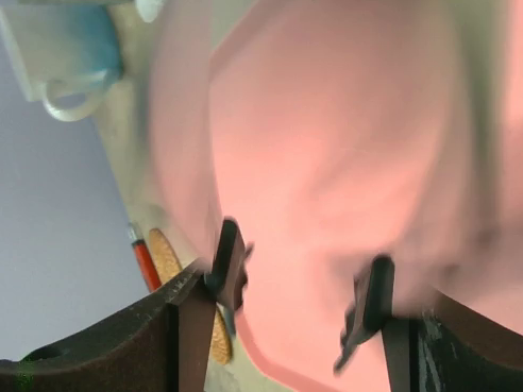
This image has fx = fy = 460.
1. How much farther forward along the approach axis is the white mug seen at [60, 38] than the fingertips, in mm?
305mm
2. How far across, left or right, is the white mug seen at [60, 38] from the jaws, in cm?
left 21.7cm
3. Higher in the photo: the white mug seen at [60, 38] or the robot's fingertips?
the white mug seen at [60, 38]
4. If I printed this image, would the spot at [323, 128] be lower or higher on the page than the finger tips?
higher
